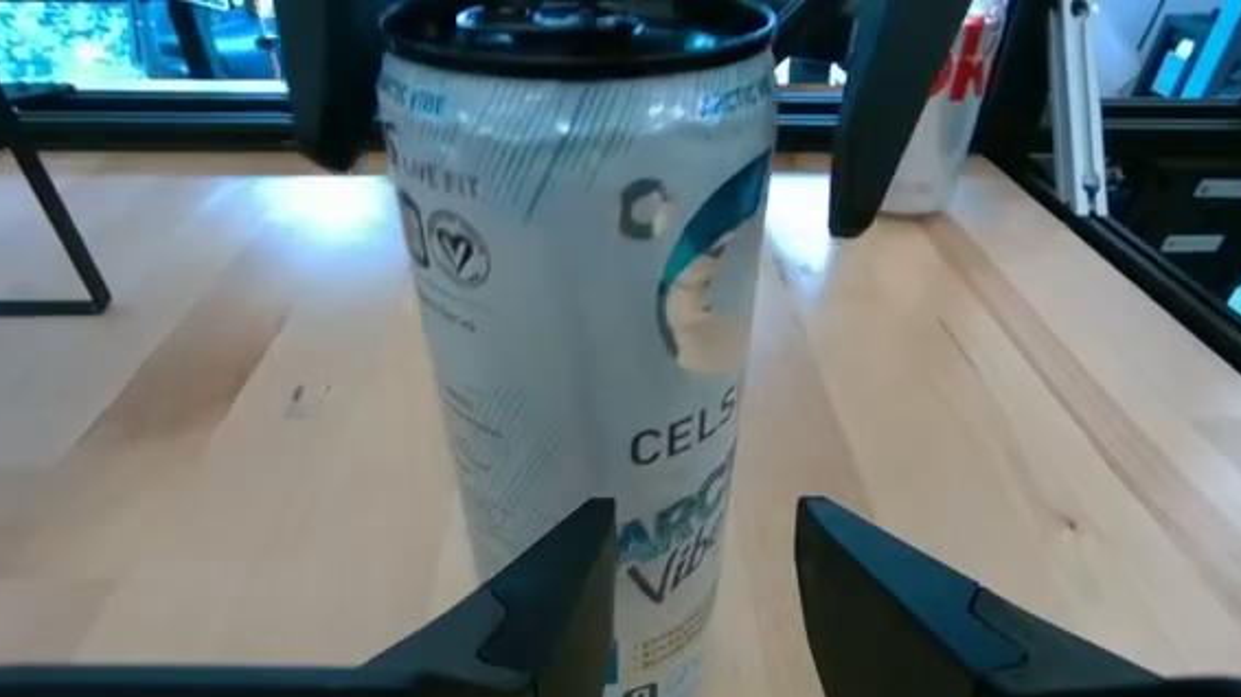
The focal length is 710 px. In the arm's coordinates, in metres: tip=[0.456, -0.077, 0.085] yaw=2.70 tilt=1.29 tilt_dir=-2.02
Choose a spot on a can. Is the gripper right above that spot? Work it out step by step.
Can: pixel (590, 329)
Spot straight below the gripper: below the image
Gap right in the image: about -0.018 m
Gap up in the image: about 0.007 m
Image right, in the arm's axes = (cos(yaw), sin(yaw)) = (cos(2.70), sin(2.70)) = (-0.904, 0.427)
Image up, in the arm's axes = (-sin(yaw), cos(yaw)) = (-0.427, -0.904)
Move = gap right * image right + gap up * image up = -0.018 * (-0.904, 0.427) + 0.007 * (-0.427, -0.904) = (0.013, -0.014) m
Goal = tip + move = (0.456, -0.077) + (0.013, -0.014) = (0.469, -0.091) m
Length of the move = sqrt(0.013^2 + (-0.014)^2) = 0.019 m
Lined up (within 0.02 m)? 0.019 < 0.02, so yes
